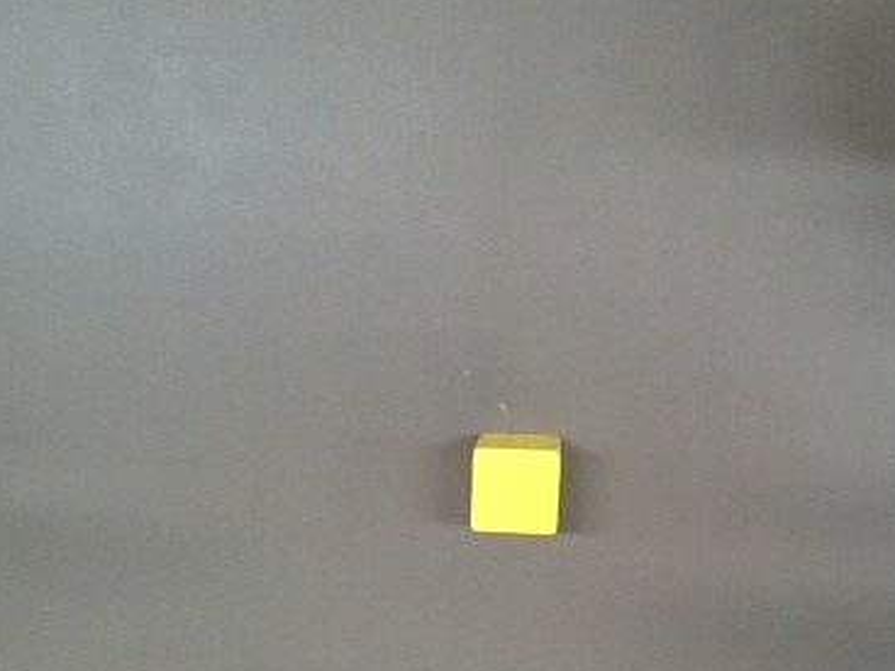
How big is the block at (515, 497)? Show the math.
Real size ≈ 5.6 cm
Endpoints: (514, 532), (518, 435)
Apparent size = √((518 - 514)² + (532 - 435)²) = 97 px
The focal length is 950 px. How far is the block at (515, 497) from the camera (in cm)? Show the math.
Depth = focal length × real size / apparent size = 950 × 5.6 / 97 = 54.8 cm
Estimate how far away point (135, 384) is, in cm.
58.4
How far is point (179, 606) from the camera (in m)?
0.606
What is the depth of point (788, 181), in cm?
55.5
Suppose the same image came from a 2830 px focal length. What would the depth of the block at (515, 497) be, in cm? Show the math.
Depth = focal length × real size / apparent size = 2830 × 5.6 / 97 = 163.4 cm
